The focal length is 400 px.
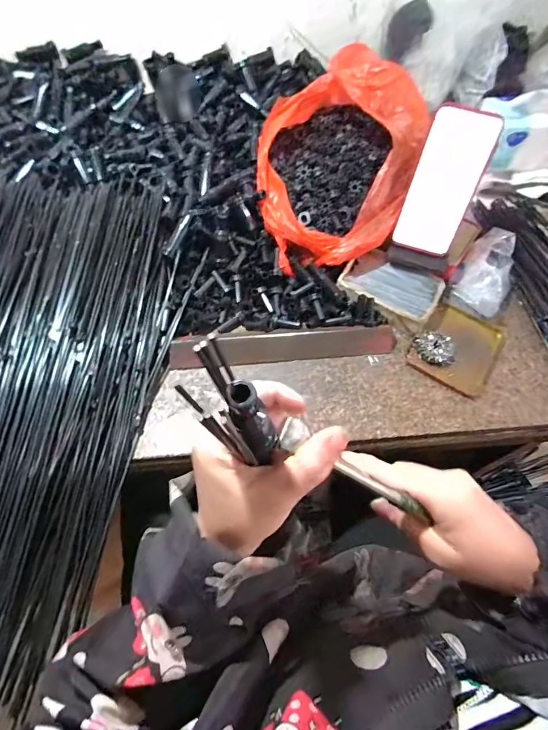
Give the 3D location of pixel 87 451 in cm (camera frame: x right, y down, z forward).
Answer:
(-20.1, 9.4, 43.1)

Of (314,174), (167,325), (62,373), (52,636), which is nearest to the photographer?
(52,636)

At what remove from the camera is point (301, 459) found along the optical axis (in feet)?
0.698

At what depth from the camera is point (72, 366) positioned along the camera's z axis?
448mm

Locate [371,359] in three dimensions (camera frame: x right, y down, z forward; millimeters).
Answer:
(129, -7, 530)

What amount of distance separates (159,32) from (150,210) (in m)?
0.393

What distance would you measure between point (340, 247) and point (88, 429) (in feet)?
1.242

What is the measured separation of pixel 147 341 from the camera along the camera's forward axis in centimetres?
48.7

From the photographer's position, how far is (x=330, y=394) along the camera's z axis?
505 millimetres

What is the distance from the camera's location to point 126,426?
45.6 cm

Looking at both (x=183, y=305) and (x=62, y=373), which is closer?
(x=62, y=373)

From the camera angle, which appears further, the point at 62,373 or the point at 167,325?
the point at 167,325

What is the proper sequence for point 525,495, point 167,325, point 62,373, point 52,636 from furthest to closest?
point 525,495, point 167,325, point 62,373, point 52,636

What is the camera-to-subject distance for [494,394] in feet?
1.691

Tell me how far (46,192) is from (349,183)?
41.9 cm

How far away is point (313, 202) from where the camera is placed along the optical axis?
1.810 feet

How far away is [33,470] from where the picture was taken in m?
0.414

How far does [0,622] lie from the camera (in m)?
0.361

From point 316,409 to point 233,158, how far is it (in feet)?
1.447

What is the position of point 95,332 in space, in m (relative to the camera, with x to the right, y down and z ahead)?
(-0.207, -0.038, 0.464)

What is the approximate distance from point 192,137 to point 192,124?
1.10 inches

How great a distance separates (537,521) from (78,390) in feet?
1.445
